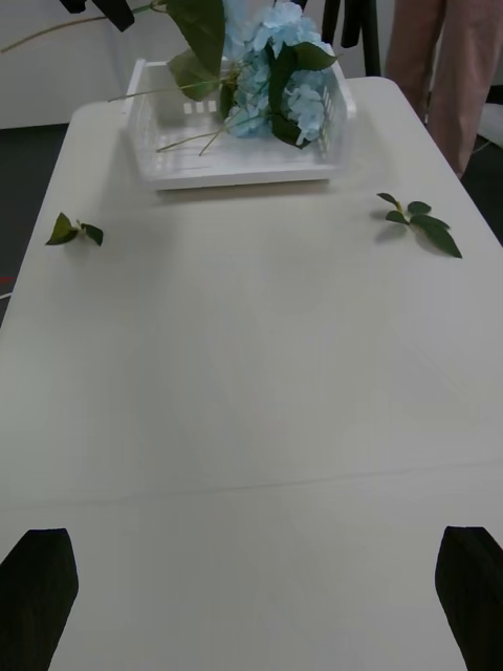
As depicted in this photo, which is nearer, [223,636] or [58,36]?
[223,636]

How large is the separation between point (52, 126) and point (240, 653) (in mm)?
2844

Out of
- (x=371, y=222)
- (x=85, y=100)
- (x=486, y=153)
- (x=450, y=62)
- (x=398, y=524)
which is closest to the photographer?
(x=398, y=524)

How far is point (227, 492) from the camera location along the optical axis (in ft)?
1.379

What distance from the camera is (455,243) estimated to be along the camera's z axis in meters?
0.614

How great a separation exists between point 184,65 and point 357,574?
2.774ft

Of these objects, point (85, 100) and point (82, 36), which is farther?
point (85, 100)

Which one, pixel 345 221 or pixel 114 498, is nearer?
pixel 114 498

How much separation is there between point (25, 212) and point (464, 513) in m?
2.196

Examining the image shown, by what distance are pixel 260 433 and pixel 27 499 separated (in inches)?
9.97

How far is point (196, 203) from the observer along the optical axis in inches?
27.56

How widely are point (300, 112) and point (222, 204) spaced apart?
0.211m

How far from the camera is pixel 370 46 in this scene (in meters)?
1.029

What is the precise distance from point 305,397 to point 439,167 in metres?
0.527

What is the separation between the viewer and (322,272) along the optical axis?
593 mm

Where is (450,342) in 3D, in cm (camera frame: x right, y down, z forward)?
(25.4, 0.7, 51.2)

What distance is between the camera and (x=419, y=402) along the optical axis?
0.467 metres

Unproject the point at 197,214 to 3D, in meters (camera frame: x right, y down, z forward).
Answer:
(-0.081, -0.203, 0.683)

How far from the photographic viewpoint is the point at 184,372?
0.506m

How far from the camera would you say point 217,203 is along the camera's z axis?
2.287 feet

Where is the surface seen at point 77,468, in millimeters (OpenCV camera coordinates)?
(-183, 142, 443)

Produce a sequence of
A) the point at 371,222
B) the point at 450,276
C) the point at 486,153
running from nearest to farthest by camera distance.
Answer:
the point at 450,276 < the point at 371,222 < the point at 486,153

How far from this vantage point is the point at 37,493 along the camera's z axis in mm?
430
